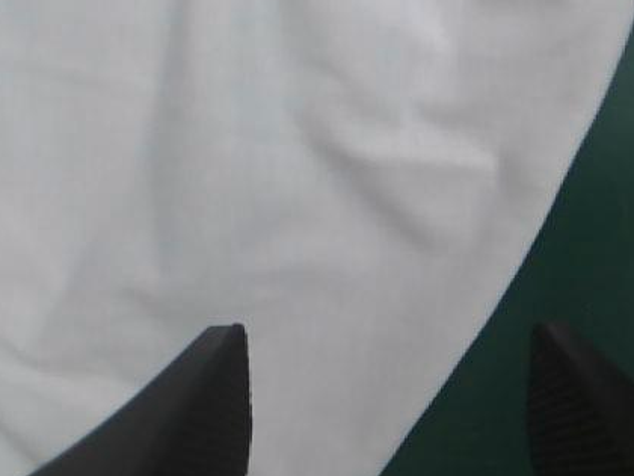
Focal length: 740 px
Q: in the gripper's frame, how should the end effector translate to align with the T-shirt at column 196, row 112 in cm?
left: 5.2 / up: 1.7
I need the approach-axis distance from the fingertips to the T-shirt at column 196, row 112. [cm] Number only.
10.3
